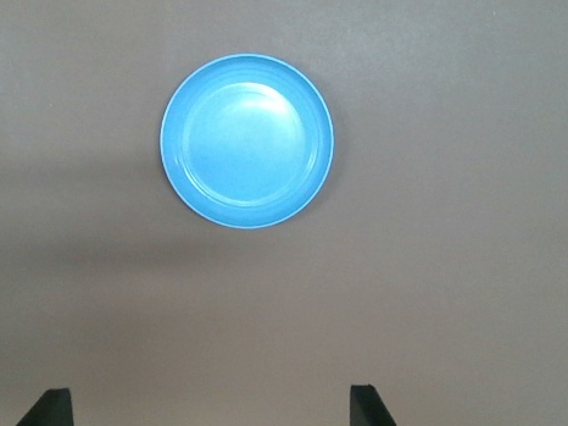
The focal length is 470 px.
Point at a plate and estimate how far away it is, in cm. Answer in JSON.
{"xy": [246, 126], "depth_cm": 54.0}
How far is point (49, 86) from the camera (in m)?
0.54
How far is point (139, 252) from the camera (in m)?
0.59
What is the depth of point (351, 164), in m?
0.55
